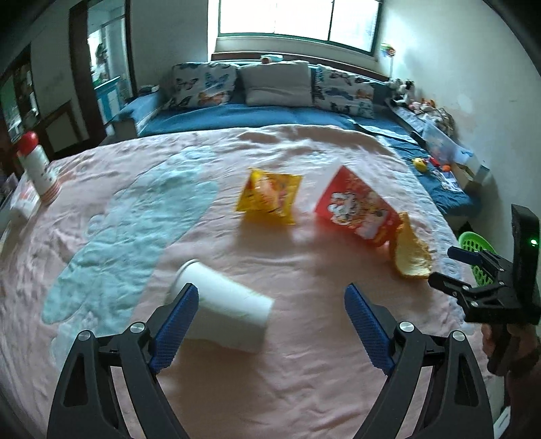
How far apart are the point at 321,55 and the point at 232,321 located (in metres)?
2.797

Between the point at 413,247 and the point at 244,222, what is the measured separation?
250 millimetres

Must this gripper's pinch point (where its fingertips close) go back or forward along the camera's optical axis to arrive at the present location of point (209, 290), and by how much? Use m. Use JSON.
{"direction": "forward", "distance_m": 0.026}

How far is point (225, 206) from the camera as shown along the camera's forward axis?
11.77 inches

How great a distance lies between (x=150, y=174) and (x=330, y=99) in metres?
1.756

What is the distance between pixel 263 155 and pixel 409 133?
180.3 cm

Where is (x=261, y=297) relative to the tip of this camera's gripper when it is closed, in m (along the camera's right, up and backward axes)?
(-0.007, -0.022, -0.040)

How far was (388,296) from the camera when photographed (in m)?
0.222

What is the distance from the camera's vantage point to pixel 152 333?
0.068 m

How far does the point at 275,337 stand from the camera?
0.190 meters

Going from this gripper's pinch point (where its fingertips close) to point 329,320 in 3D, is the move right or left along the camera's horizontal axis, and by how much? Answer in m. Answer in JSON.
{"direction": "right", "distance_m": 0.064}

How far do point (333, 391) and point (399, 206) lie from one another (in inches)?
12.67

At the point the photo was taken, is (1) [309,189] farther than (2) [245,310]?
Yes

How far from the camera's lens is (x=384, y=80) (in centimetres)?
171.4

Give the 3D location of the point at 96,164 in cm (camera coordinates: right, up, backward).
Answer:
(-43.5, 16.4, -36.7)

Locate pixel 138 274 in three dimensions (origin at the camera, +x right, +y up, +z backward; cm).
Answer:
(-16.8, -5.7, -22.4)

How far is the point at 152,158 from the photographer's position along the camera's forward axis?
1.232 feet

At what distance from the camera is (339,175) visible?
238mm

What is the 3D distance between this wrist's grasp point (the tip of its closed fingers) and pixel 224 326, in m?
0.052

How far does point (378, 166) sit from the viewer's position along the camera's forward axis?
0.409 metres

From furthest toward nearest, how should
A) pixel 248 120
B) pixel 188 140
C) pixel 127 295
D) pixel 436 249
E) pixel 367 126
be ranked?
1. pixel 367 126
2. pixel 248 120
3. pixel 188 140
4. pixel 436 249
5. pixel 127 295

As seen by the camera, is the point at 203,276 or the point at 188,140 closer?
the point at 203,276

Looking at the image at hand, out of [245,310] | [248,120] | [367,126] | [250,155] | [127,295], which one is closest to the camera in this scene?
[245,310]

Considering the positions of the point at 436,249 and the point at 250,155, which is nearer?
the point at 436,249

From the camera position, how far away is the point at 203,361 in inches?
6.61

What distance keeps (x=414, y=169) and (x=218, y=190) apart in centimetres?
128.1

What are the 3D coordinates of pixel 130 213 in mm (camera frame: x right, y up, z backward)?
(-229, 27, -285)
